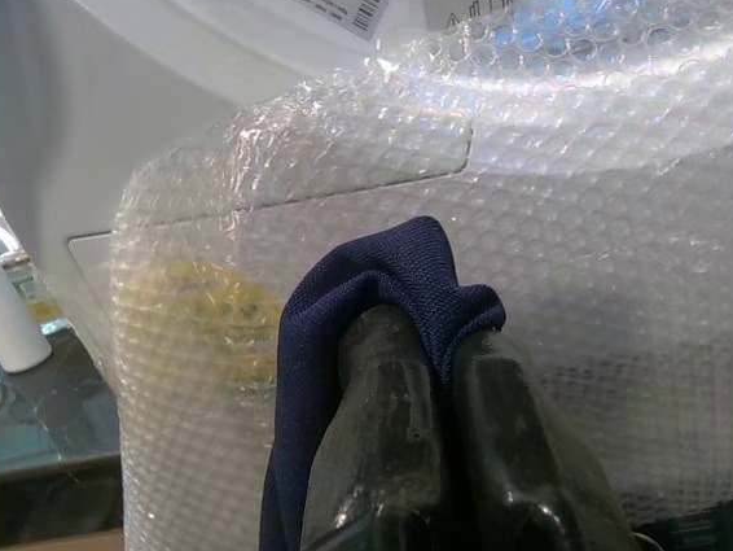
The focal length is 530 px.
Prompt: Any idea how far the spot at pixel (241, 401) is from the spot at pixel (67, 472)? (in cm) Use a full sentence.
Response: The estimated distance from the spot at pixel (67, 472) to the spot at pixel (241, 401) is 30.8 cm.

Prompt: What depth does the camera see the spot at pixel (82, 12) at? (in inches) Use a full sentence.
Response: The camera is separated from the spot at pixel (82, 12) by 7.3 in.

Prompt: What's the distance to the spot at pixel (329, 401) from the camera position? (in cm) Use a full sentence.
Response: Measured from the camera, the spot at pixel (329, 401) is 9.6 cm away.

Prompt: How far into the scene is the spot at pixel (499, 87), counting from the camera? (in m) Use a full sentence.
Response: Measured from the camera, the spot at pixel (499, 87) is 0.194 m away.

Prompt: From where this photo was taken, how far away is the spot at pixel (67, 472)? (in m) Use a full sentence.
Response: From where the picture was taken, the spot at pixel (67, 472) is about 0.447 m away.

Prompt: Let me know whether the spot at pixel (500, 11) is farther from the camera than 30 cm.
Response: no

